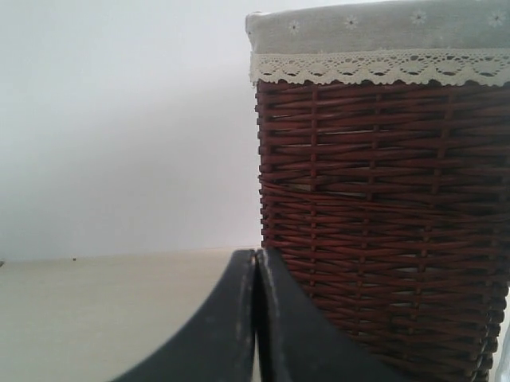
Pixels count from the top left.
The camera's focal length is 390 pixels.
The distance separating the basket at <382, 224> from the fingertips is 14.2 cm.
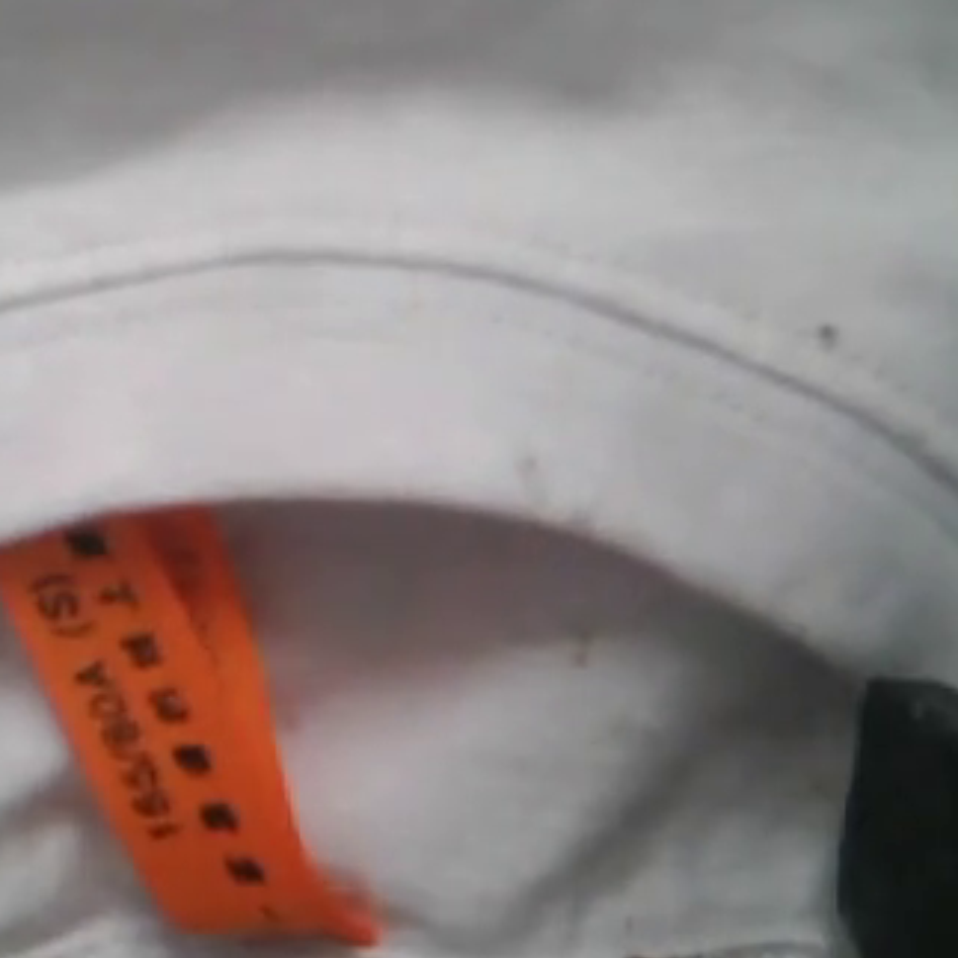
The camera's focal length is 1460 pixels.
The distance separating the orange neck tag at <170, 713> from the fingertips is 1.1 cm.
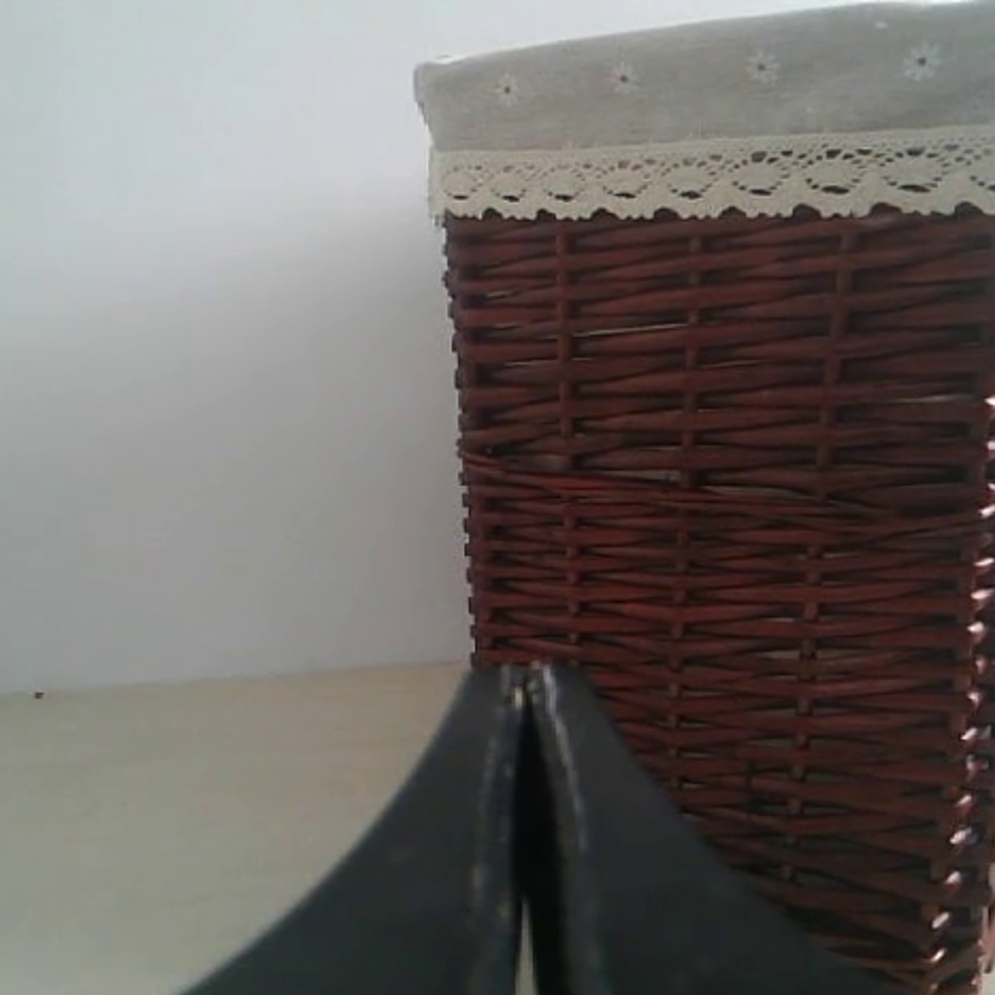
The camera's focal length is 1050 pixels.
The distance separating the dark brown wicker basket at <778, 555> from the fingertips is 26.3 cm.
